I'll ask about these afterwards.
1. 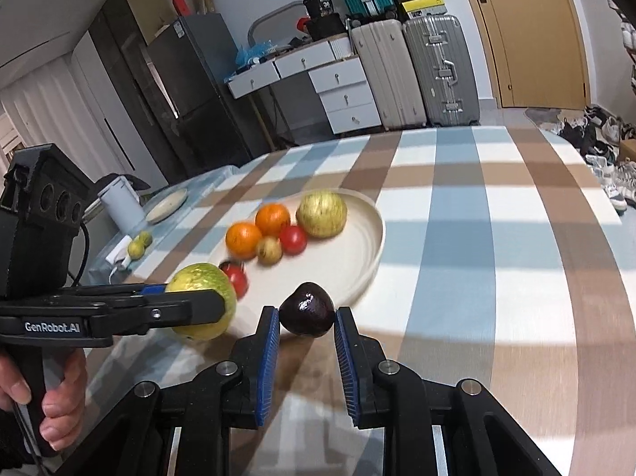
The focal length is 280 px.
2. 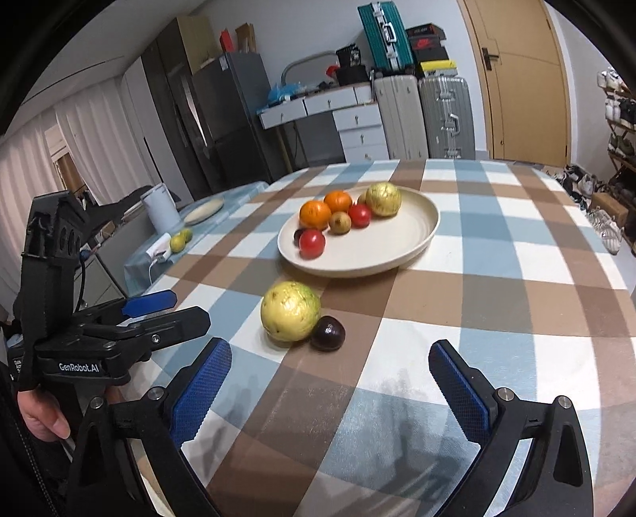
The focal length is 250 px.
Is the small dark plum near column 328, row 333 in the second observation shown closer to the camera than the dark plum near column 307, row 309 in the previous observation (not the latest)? No
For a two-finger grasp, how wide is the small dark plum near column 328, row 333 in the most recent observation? 0.025m
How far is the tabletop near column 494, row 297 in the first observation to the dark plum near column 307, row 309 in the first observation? 0.148m
